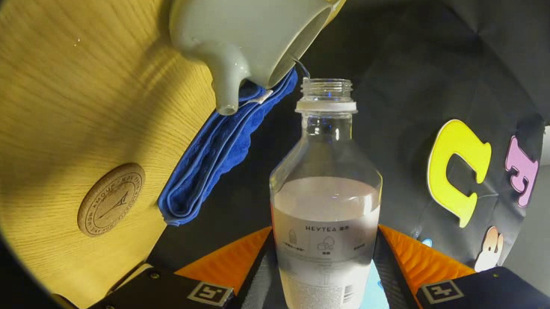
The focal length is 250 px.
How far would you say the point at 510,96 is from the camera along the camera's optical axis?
19.06 inches

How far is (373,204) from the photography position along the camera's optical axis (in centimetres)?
10.3

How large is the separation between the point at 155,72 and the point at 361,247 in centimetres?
12.8

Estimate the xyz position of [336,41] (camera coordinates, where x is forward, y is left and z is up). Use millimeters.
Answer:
(522, -145, 320)

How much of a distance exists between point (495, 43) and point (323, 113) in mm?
782

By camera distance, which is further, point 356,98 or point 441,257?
point 356,98

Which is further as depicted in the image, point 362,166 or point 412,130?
point 412,130

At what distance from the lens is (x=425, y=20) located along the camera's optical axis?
44.2 cm

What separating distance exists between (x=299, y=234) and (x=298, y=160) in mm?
40

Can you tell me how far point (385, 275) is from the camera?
100 mm

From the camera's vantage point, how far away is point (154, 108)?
106mm

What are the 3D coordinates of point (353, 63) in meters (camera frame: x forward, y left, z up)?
(0.516, -0.183, 0.250)

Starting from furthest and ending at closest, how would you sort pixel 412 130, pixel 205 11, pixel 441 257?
pixel 412 130 → pixel 441 257 → pixel 205 11

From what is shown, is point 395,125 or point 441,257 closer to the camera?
point 441,257

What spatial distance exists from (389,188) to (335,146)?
0.469 meters

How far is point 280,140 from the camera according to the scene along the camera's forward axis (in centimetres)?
47.9

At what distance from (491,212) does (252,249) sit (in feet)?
2.922

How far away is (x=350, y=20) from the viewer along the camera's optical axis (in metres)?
0.509

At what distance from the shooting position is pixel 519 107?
1.589 ft

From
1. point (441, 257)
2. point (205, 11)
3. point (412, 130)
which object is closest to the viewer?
point (205, 11)

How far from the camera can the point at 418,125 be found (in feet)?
1.648

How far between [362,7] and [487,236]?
3.203 ft

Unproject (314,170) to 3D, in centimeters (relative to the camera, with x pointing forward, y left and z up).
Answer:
(10.6, -1.8, -0.8)
